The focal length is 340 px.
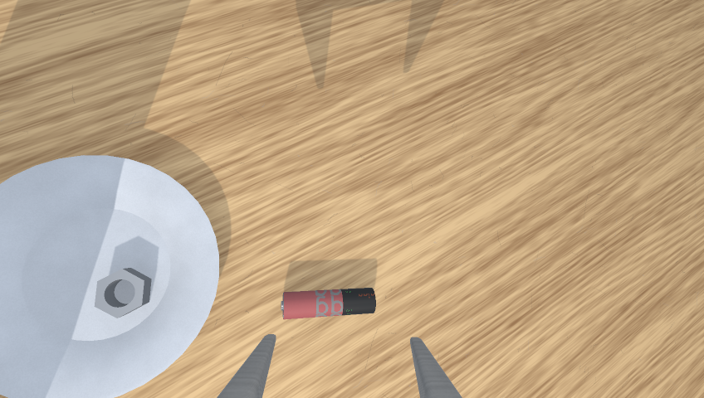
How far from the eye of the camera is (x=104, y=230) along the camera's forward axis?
22.2 centimetres

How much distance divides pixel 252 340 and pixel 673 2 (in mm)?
568

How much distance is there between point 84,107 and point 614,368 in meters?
0.47

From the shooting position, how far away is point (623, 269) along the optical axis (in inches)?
12.52

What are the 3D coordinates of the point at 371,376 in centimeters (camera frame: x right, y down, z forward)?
(1.4, 13.2, 25.1)

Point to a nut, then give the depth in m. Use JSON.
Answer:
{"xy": [110, 298], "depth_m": 0.210}

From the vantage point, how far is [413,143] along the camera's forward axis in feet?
0.94

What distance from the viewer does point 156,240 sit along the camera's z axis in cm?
22.8

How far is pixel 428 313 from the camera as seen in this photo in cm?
26.8

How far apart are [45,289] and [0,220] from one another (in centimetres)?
4.9

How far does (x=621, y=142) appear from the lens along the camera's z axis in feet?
1.12

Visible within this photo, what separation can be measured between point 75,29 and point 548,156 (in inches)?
15.59

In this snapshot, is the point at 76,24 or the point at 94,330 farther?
the point at 76,24

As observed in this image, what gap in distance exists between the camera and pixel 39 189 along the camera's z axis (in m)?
0.21

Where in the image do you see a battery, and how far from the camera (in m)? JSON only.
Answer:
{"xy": [328, 303], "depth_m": 0.234}

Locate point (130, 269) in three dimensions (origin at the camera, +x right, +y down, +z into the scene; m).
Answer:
(-0.143, 0.045, 0.218)

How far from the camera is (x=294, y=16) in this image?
0.28 meters

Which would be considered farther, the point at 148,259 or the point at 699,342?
the point at 699,342

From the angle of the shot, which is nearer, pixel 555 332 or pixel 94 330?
pixel 94 330

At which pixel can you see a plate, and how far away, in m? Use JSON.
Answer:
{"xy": [83, 245], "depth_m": 0.218}
